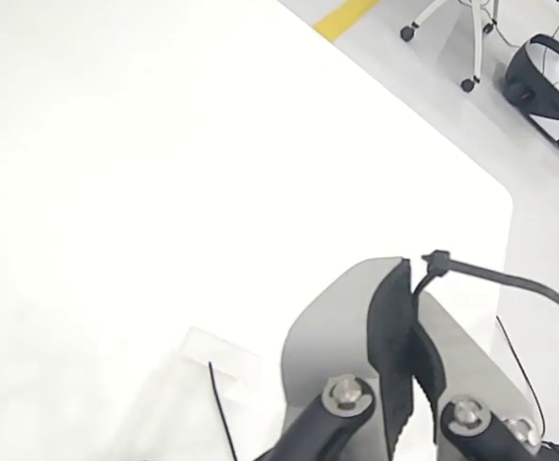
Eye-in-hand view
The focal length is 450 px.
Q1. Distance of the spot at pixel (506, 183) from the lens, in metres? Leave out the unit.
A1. 2.019

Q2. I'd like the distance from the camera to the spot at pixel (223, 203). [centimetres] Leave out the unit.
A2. 43.9

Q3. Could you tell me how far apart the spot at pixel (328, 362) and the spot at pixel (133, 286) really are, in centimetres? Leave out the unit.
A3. 28.9

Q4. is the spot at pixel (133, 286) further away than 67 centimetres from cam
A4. no

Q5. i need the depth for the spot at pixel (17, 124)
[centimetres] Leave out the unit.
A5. 40.8

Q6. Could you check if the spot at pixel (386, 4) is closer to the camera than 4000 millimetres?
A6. yes

